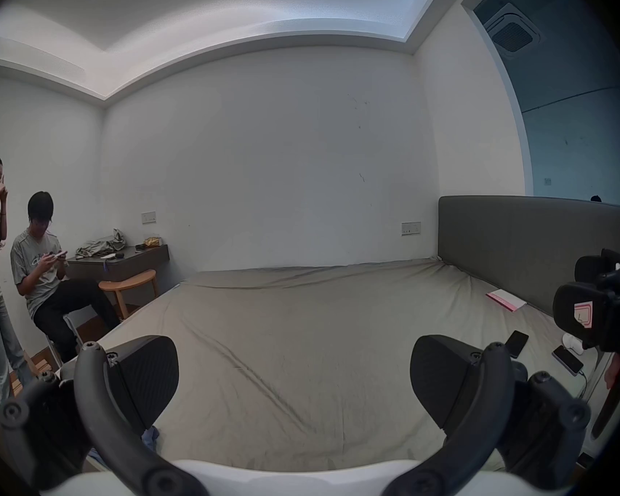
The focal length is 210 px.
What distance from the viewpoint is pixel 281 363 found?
587mm

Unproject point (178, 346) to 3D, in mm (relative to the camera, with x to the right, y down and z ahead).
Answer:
(-485, 380, 616)

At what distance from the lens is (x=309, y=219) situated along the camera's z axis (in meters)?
1.467

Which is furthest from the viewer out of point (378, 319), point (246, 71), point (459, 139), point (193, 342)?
point (246, 71)

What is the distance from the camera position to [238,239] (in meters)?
1.487

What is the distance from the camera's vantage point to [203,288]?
1.187 metres

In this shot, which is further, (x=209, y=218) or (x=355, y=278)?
(x=209, y=218)

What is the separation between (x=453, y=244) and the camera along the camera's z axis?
127.2 centimetres

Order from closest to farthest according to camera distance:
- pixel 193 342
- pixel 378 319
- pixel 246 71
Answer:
pixel 193 342 < pixel 378 319 < pixel 246 71

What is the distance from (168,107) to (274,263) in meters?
1.691

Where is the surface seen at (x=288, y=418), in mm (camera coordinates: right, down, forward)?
(-44, 408, 382)

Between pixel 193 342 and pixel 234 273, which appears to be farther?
pixel 234 273

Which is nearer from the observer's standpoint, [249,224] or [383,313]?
[383,313]

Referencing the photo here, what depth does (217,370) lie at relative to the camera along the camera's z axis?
0.530 meters

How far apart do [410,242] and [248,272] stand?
1.260 meters

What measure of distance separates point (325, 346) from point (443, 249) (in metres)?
1.265

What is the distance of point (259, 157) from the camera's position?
1.370 meters

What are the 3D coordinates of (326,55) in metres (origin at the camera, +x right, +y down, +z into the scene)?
(0.172, -1.554, 1.188)

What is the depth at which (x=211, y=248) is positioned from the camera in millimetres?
1498

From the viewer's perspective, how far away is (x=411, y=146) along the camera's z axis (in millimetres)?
1361

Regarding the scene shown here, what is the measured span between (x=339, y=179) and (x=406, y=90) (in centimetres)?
101.2

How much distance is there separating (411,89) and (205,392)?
7.264 feet

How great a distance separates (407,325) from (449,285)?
508 mm
